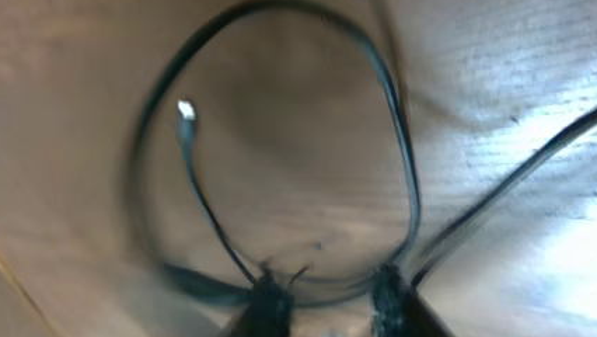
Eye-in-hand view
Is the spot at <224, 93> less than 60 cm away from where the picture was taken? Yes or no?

yes

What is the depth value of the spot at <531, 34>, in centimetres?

approximately 16.7 cm

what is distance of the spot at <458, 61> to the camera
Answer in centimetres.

approximately 18.8 cm

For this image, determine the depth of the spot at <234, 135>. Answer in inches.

approximately 11.7 in

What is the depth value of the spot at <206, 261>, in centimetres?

approximately 41.3 cm

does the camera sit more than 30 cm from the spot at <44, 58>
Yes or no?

yes

